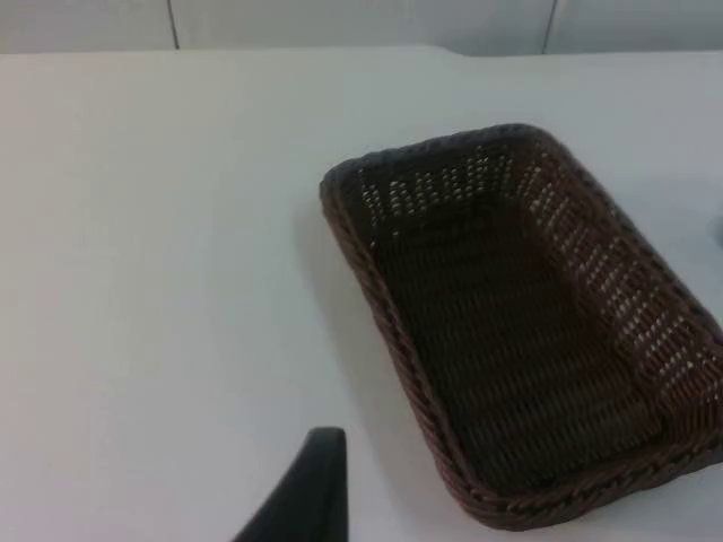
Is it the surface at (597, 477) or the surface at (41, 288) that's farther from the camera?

the surface at (41, 288)

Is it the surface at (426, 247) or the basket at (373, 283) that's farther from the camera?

the surface at (426, 247)

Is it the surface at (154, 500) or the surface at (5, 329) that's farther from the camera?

the surface at (5, 329)

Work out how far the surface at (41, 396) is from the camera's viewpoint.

44.7 cm

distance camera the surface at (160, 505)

40.4 cm

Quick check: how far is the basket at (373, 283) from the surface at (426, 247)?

10.8 cm

